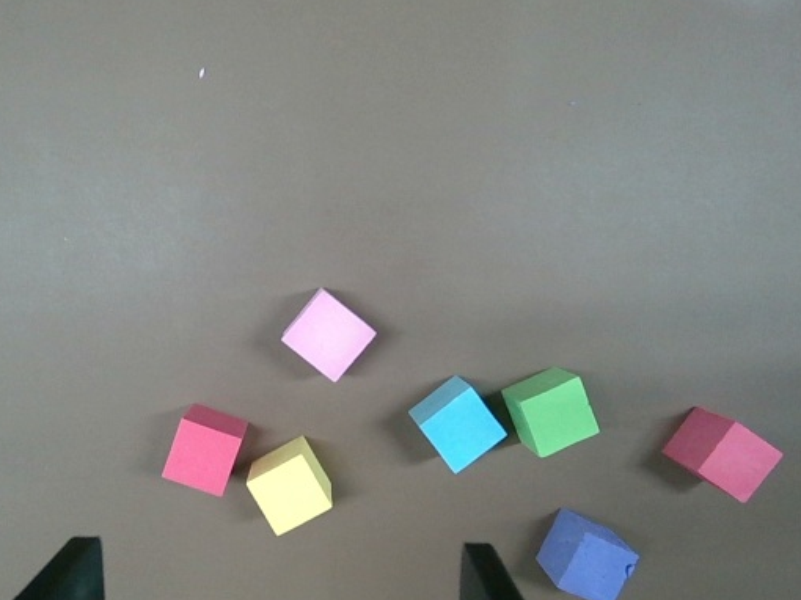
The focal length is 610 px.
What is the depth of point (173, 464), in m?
0.565
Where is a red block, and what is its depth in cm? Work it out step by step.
Location: (726, 454)
Edges: (706, 479), (740, 424)
Span in the image = sqrt((740 - 706)^2 + (479 - 424)^2) = 65 px
Actual span ≈ 6.0 cm
Distance from the camera = focal length * actual span / span in the image = 610 * 6.0 / 65 = 56.3 cm
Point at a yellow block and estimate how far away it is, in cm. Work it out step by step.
Location: (289, 482)
Edges: (271, 453), (308, 519)
Span in the image = sqrt((308 - 271)^2 + (519 - 453)^2) = 76 px
Actual span ≈ 7.3 cm
Distance from the camera = focal length * actual span / span in the image = 610 * 7.3 / 76 = 58.6 cm
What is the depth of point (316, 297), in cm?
55.1
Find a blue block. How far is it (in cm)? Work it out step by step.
Location: (453, 417)
Edges: (434, 392), (481, 454)
Span in the image = sqrt((481 - 434)^2 + (454 - 392)^2) = 78 px
Actual span ≈ 7.5 cm
Distance from the camera = focal length * actual span / span in the image = 610 * 7.5 / 78 = 58.7 cm
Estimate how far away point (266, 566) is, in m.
0.641
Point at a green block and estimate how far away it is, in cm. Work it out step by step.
Location: (547, 404)
Edges: (535, 374), (566, 446)
Span in the image = sqrt((566 - 535)^2 + (446 - 374)^2) = 78 px
Actual span ≈ 7.6 cm
Distance from the camera = focal length * actual span / span in the image = 610 * 7.6 / 78 = 59.4 cm
